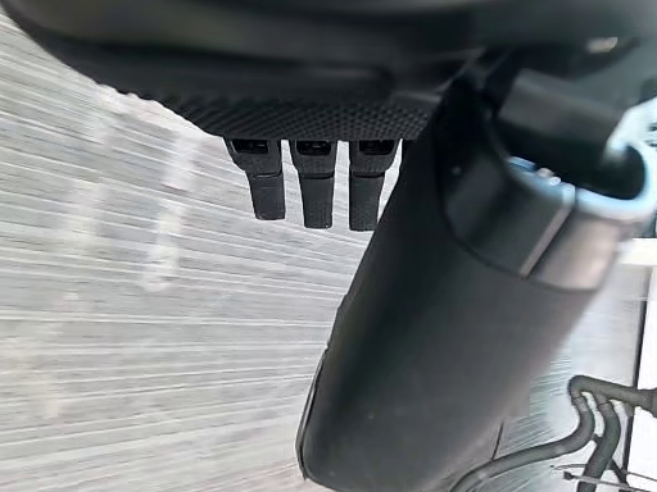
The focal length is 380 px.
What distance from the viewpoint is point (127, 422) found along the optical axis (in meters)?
0.599

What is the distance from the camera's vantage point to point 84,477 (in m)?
0.567

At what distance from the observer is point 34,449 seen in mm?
529

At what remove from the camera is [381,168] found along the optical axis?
0.412 feet

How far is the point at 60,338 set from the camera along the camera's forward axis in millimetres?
544

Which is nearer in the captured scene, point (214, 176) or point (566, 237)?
point (566, 237)

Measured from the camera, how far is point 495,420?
0.061 meters

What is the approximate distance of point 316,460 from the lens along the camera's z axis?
7.8 centimetres

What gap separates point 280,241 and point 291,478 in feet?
1.672

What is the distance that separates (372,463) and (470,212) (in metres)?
0.049

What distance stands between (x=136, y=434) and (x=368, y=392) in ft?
2.245

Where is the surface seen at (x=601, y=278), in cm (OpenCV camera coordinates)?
(3.5, 0.4, 4.7)

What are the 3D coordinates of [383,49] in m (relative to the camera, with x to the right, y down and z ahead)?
(0.006, -0.023, 0.044)

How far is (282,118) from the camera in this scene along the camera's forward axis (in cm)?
7.9

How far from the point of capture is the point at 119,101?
22.36 inches

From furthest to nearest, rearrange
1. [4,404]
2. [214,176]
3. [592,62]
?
[214,176] > [4,404] > [592,62]

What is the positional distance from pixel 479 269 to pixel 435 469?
1.65 inches

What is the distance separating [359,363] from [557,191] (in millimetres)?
38

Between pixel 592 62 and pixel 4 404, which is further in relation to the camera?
pixel 4 404

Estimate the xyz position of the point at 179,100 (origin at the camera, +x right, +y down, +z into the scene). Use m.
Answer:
(-0.024, -0.024, 0.063)

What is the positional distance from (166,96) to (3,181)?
583 millimetres

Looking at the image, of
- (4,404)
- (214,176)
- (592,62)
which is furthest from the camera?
(214,176)
